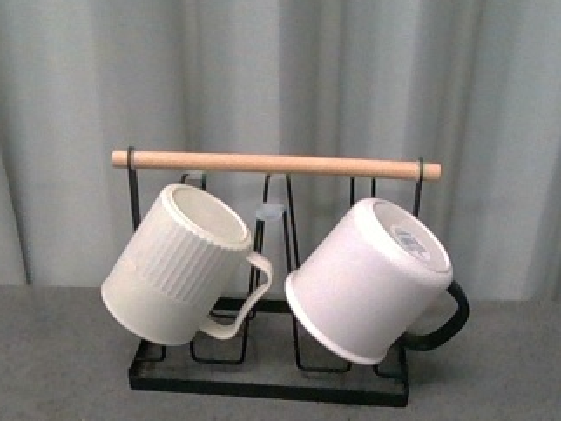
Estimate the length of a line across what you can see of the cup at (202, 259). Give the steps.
True span ≈ 11.5 cm
Edge pixels: (150, 340), (233, 211)
Span in the image = √((233 - 150)² + (340 - 211)²) = 153 px
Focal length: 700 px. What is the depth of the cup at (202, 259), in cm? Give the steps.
Depth = focal length × true span / span in the image = 700 × 11.5 / 153 = 52.6 cm
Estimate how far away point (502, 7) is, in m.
0.589
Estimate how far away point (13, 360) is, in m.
0.602
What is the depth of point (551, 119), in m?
0.604
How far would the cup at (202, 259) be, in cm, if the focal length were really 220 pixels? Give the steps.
Depth = focal length × true span / span in the image = 220 × 11.5 / 153 = 16.5 cm
